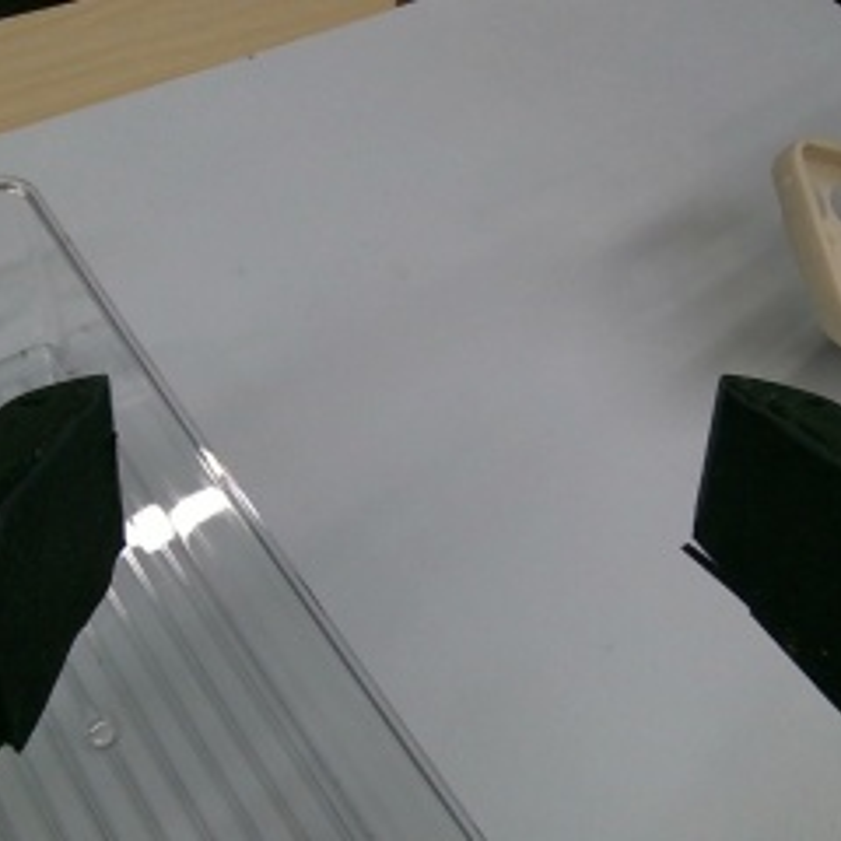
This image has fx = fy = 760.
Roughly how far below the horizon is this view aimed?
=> 56 degrees
